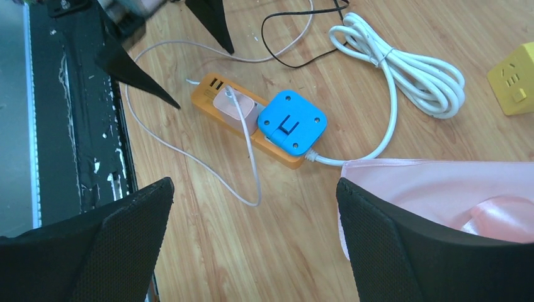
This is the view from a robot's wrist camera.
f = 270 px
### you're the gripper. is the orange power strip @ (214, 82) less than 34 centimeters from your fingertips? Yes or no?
yes

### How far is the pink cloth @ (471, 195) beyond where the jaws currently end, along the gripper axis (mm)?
68 millimeters forward.

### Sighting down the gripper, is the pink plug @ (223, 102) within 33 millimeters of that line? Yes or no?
no

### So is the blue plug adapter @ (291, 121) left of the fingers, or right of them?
Right, I think.

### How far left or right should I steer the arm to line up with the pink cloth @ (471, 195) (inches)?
9.0 inches right, more or less.

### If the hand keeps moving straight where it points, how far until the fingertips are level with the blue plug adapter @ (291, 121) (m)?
Approx. 0.129 meters.

